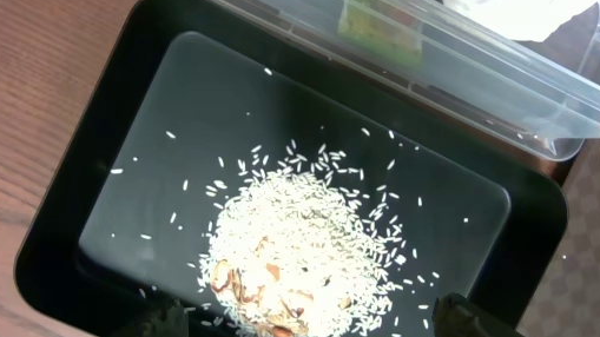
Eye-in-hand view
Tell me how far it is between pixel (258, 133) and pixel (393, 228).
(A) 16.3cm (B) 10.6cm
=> B
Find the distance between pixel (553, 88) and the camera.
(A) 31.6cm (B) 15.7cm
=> B
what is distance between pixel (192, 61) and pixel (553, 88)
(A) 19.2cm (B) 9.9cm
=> A
